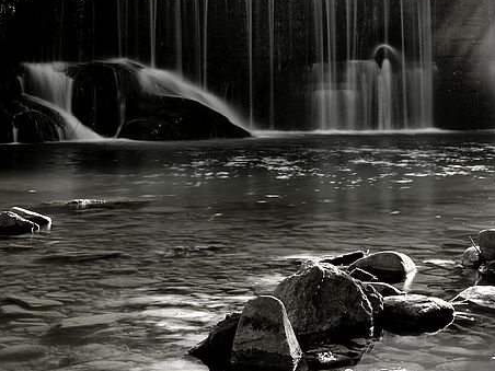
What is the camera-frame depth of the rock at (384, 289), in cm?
601.6
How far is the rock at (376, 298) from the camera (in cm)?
563.7
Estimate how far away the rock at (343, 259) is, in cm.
732.8
